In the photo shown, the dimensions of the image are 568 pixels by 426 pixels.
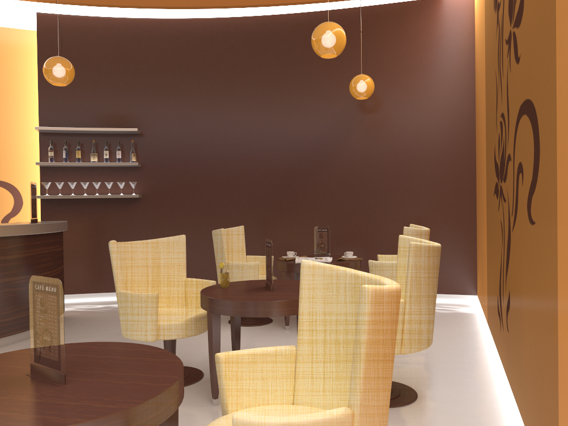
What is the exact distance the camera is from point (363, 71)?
6.52 m

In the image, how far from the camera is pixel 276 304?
2.95m

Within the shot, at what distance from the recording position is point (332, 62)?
6.61m

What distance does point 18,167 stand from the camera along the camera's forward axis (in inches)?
281

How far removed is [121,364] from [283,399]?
63cm

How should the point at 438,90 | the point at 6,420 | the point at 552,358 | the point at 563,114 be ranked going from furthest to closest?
the point at 438,90
the point at 552,358
the point at 563,114
the point at 6,420

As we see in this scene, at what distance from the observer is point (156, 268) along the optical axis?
393 centimetres

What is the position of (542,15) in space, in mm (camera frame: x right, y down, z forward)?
(1023, -780, 1985)

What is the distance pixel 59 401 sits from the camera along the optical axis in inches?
57.5

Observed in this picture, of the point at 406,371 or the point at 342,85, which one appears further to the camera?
the point at 342,85

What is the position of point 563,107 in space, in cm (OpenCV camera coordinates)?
(92, -35, 166)

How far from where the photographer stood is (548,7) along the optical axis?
73.9 inches

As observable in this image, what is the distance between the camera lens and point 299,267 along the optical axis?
4848 millimetres

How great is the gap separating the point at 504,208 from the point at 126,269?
105 inches

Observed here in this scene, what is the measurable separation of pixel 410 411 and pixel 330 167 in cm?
406

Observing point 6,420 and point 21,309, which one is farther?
point 21,309

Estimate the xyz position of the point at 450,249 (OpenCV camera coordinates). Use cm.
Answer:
(207, 45, 626)

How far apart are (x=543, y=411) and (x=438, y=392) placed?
1.29m

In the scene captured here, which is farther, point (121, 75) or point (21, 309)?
point (121, 75)

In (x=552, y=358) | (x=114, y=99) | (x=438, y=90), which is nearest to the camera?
(x=552, y=358)

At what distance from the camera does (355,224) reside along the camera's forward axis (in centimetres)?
658

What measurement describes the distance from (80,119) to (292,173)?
9.52ft

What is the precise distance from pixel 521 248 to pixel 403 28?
15.0ft
